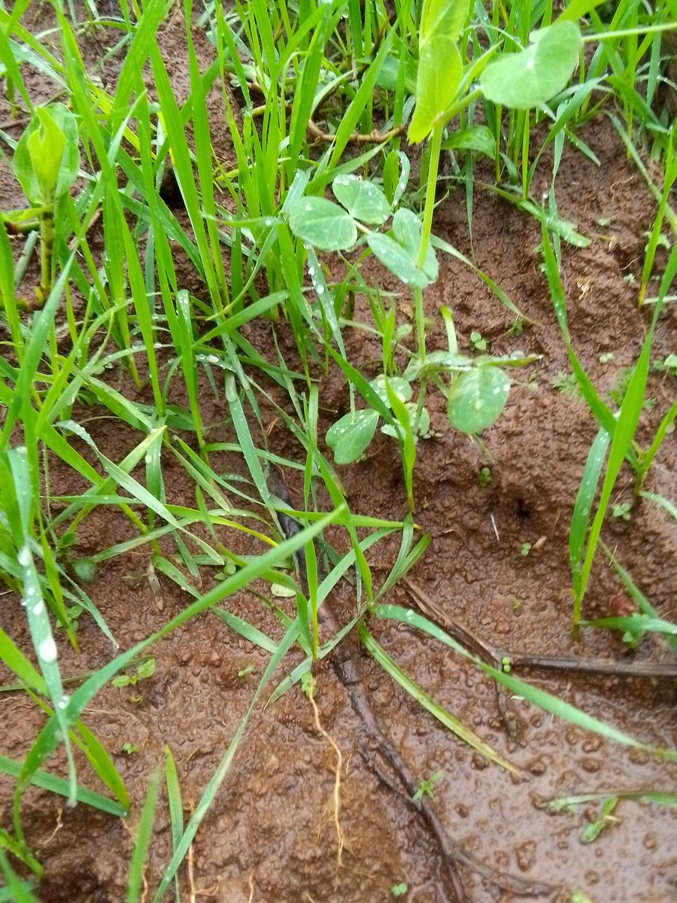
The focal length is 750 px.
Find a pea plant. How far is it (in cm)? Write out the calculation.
Location: (45, 180)
Opposite edges: (36, 302), (53, 104)
Span in the image = sqrt((53 - 36)**2 + (302 - 104)**2) = 199 px
Actual span ~ 6.4 cm
Depth = focal length * actual span / span in the image = 750 * 6.4 / 199 = 24.1 cm
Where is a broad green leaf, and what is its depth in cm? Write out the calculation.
Location: (435, 85)
Opposite edges: (417, 143), (448, 35)
Span in the image = sqrt((448 - 417)**2 + (143 - 35)**2) = 112 px
Actual span ~ 3.1 cm
Depth = focal length * actual span / span in the image = 750 * 3.1 / 112 = 20.8 cm
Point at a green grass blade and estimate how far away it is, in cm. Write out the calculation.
Location: (428, 700)
Opposite edges: (357, 628), (514, 771)
Span in the image = sqrt((514 - 357)**2 + (771 - 628)**2) = 212 px
Actual span ~ 7.2 cm
Depth = focal length * actual span / span in the image = 750 * 7.2 / 212 = 25.5 cm
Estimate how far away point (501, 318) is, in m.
0.31
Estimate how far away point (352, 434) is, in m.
0.26
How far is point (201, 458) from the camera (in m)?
0.28
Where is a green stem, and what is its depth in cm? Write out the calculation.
Location: (426, 230)
Opposite edges: (420, 358), (437, 122)
Span in the image = sqrt((437 - 420)**2 + (358 - 122)**2) = 237 px
Actual span ~ 7.3 cm
Depth = focal length * actual span / span in the image = 750 * 7.3 / 237 = 23.1 cm
